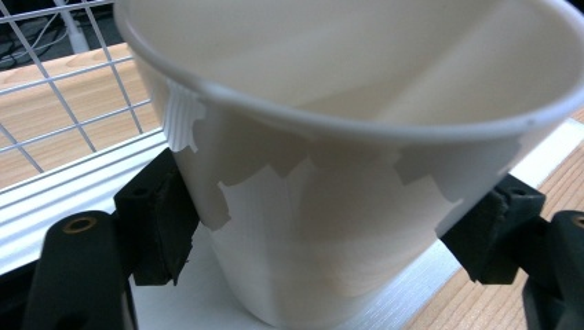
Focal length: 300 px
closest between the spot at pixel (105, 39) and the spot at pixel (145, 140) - The spot at pixel (145, 140)
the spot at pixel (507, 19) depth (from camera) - 5.3 centimeters
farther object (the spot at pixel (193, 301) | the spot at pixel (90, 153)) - The spot at pixel (90, 153)
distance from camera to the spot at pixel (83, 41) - 143.8 centimeters
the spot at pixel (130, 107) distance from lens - 15.7 centimeters
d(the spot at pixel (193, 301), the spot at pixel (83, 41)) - 177.2 centimeters
